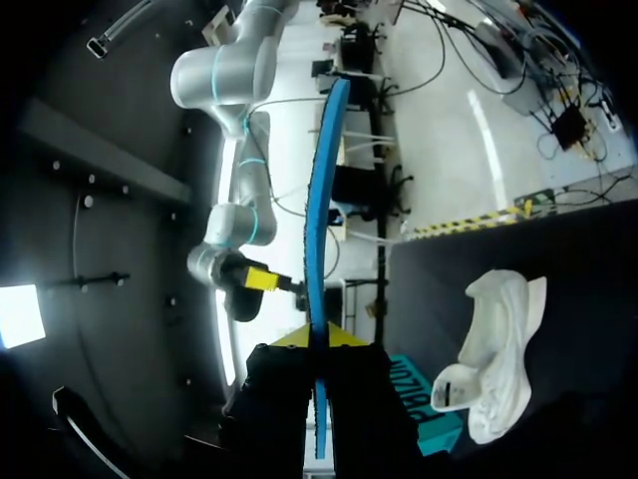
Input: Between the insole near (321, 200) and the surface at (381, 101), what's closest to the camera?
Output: The insole near (321, 200).
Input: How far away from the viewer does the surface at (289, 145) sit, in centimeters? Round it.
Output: 329 centimeters.
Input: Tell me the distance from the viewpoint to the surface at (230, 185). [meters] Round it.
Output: 3.13 meters.
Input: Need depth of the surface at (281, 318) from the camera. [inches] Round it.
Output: 124 inches.
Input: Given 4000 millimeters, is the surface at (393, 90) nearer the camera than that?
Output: Yep.
